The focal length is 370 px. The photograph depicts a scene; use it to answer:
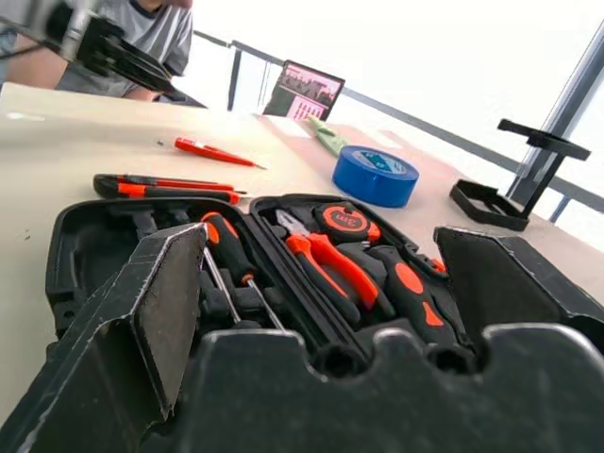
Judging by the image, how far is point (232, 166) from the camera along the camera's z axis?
1.643ft

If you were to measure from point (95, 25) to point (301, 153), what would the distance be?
13.31 inches

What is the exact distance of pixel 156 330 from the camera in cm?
6.6

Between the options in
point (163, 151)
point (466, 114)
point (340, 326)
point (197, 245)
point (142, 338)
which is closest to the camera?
point (142, 338)

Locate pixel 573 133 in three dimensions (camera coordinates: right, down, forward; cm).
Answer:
(60.7, -19.8, 82.9)

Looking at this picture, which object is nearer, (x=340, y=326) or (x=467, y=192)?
(x=340, y=326)

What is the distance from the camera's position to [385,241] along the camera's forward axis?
0.37 m

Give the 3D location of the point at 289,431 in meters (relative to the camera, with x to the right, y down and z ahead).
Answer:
(-0.001, 0.023, 0.040)

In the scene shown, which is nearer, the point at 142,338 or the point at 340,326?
the point at 142,338

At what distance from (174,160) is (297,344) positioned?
1.482 ft

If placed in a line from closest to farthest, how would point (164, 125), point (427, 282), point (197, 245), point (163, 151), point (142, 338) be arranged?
point (142, 338) → point (197, 245) → point (427, 282) → point (163, 151) → point (164, 125)

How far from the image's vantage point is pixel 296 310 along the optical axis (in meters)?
0.25

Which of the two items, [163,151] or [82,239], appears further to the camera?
[163,151]

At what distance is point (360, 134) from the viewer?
0.85 meters

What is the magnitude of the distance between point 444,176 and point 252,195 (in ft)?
1.46

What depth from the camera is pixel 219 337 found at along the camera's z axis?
5.2 centimetres

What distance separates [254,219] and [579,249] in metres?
0.53

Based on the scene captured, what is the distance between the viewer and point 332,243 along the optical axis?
34.9cm

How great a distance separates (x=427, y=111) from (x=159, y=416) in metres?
1.15

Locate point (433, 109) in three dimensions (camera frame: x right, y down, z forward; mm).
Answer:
(381, -326, 1069)

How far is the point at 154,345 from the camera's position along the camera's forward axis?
64 millimetres

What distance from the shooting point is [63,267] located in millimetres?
220
